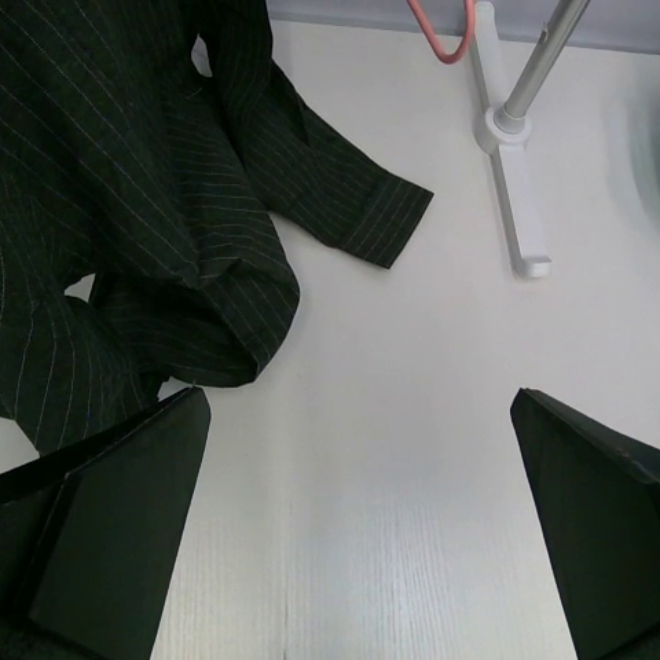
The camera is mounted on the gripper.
Prompt: Along the gripper's pointing direction, how far is the fingertip plane from the pinstriped shirt at (84, 151)? Answer in a sentence.
Response: Along the tool axis, the pinstriped shirt at (84, 151) sits beyond the tool tip by 0.156 m.

Prompt: Lateral offset, tool tip to the pinstriped shirt at (84, 151)? Answer in a sentence.
Response: The side-to-side move that centers the gripper on the pinstriped shirt at (84, 151) is 0.140 m left.

